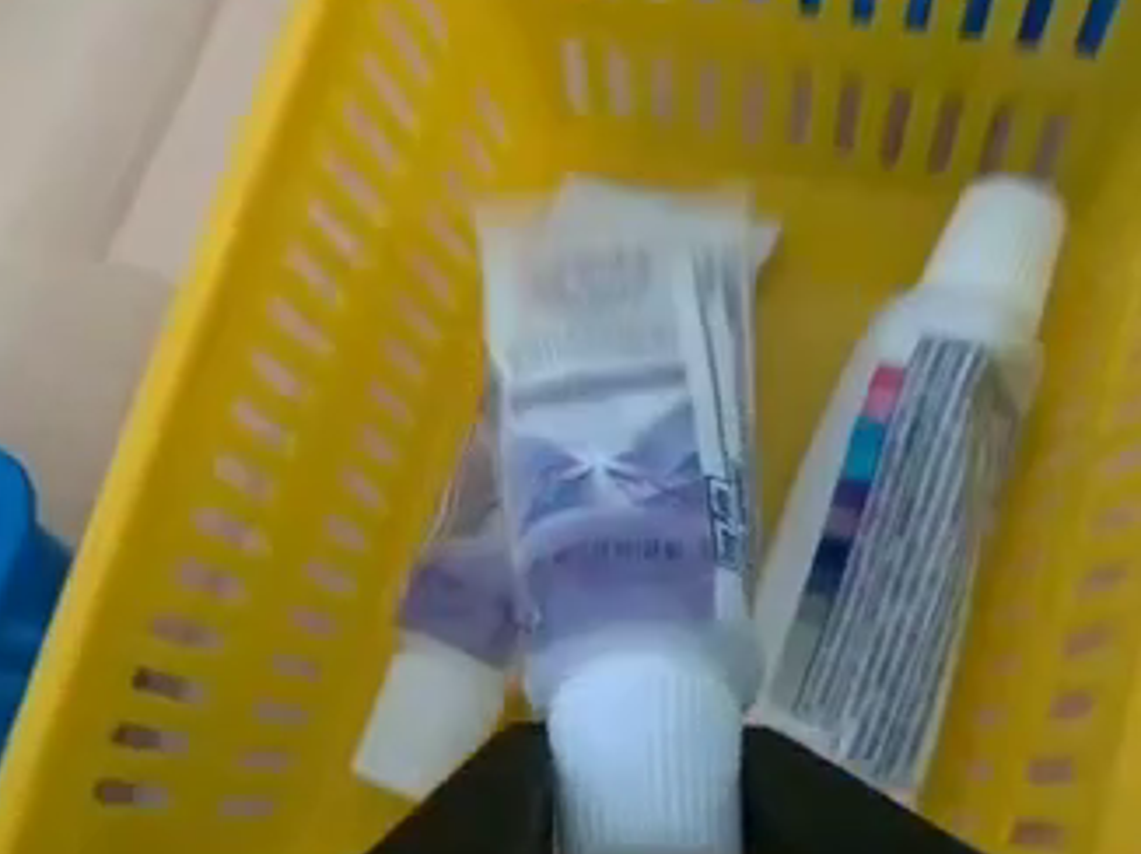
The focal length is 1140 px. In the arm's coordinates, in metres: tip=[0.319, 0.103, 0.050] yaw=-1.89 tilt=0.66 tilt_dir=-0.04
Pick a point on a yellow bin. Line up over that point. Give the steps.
Yellow bin: at (218, 575)
Spot straight below the gripper: (645, 785)
Error right in the image ≈ -0.055 m
Error up in the image ≈ 0.028 m
Image right, in the arm's axes = (cos(yaw), sin(yaw)) = (cos(-1.89), sin(-1.89)) = (-0.314, -0.949)
Image up, in the arm's axes = (-sin(yaw), cos(yaw)) = (0.949, -0.314)
Move = error right × image right + error up × image up = -0.055 × (-0.314, -0.949) + 0.028 × (0.949, -0.314) = (0.044, 0.043) m
Goal = tip + move = (0.319, 0.103) + (0.044, 0.043) = (0.363, 0.146) m
Length of the move = √(0.044² + 0.043²) = 0.062 m
Lined up to begin with (within 0.02 m)? 0.062 ≥ 0.02, so no
